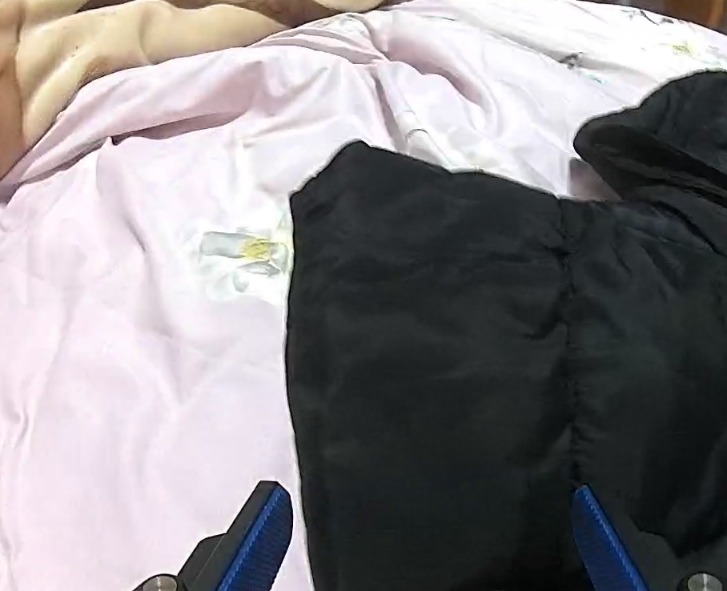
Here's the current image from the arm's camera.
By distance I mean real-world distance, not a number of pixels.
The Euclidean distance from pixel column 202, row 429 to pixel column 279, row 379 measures 45 millimeters.
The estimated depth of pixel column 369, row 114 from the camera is 415 millimeters.
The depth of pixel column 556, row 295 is 199 millimeters.
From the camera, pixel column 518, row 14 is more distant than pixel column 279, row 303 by 418 millimeters.
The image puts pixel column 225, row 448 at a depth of 213 millimeters.
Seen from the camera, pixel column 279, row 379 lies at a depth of 237 millimeters.
